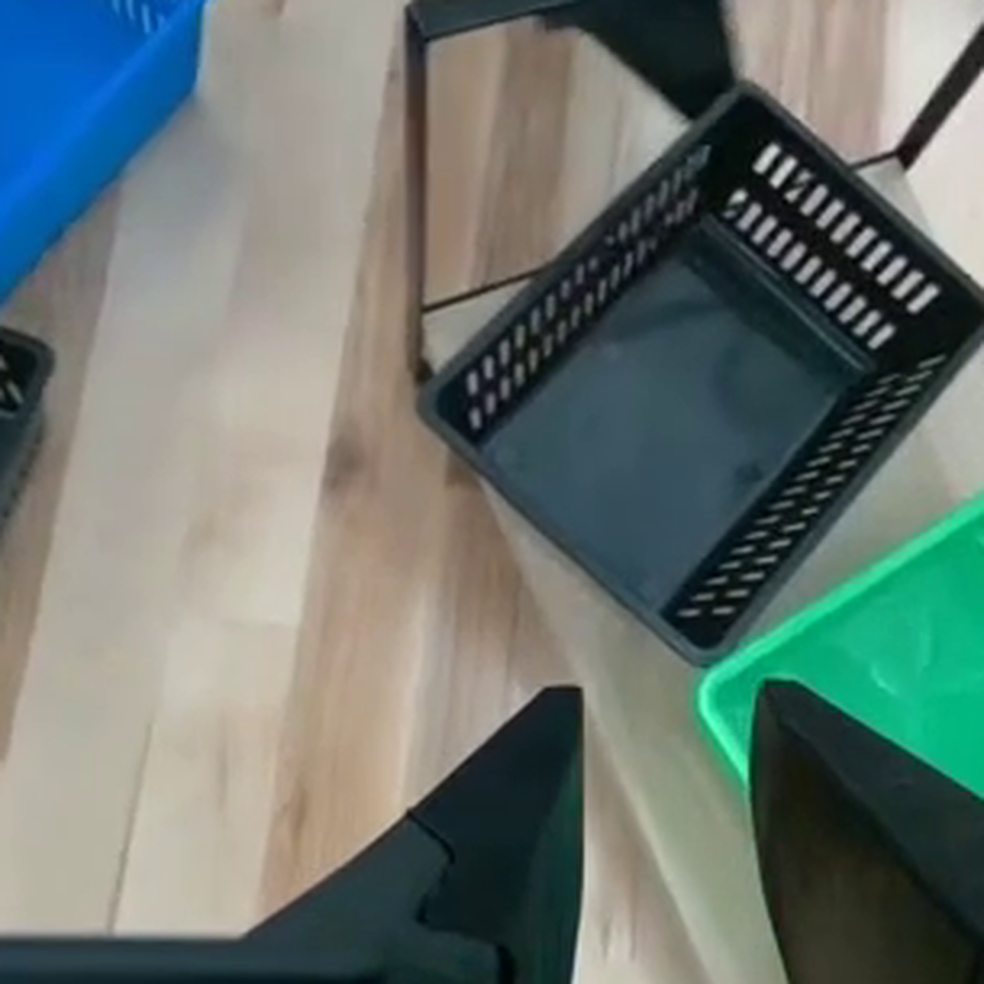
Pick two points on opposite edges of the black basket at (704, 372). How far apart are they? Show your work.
Real span ~ 11.9 cm
Opposite edges: (577, 241), (853, 494)
Span in pixels = sqrt((853 - 577)**2 + (494 - 241)**2) = 374 px
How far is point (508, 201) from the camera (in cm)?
42.8
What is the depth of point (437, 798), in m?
0.08
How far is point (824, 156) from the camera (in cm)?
34.8
